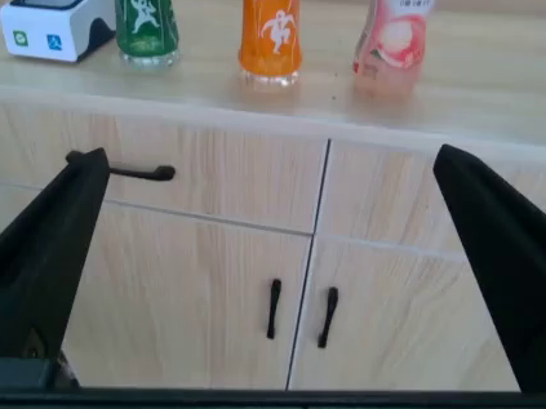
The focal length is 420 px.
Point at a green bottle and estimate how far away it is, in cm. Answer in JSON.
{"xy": [146, 21], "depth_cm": 44.5}
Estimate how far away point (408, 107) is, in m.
0.416
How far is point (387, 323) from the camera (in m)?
0.585
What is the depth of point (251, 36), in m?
0.405
